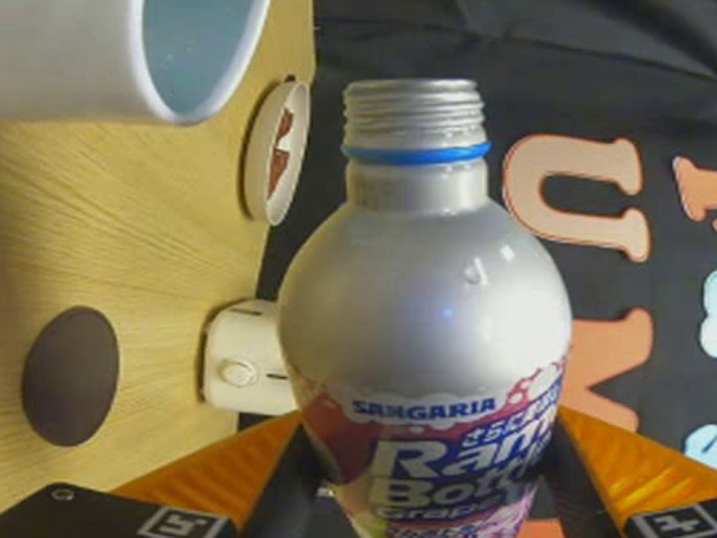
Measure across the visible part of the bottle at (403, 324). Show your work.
Physical span ≈ 5.8 cm
Opposite edges: (280, 324), (570, 324)
Apparent span = 570 - 280 = 290 px
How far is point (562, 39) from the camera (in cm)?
88.2
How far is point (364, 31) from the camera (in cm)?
83.8
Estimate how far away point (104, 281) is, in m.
0.25
